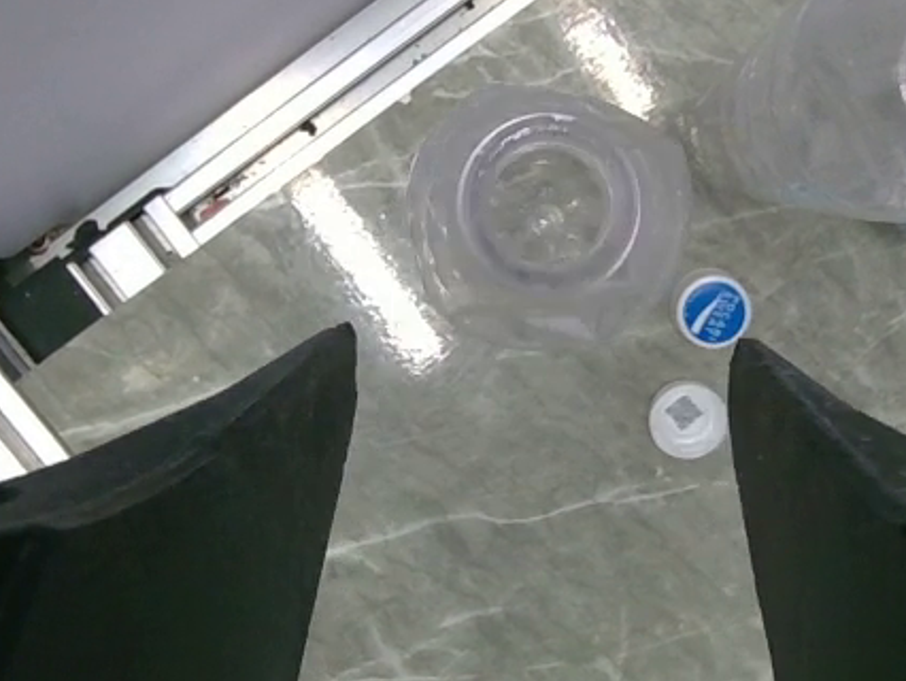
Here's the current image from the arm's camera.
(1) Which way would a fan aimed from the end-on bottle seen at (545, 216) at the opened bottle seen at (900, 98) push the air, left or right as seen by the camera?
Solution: right
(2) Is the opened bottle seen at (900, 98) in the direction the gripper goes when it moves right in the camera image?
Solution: yes
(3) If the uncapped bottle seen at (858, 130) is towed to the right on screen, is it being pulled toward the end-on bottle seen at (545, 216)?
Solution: no
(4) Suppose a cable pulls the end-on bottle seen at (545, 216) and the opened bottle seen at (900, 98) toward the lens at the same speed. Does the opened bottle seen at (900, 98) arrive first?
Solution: yes
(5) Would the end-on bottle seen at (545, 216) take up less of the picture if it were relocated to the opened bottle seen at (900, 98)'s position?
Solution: no
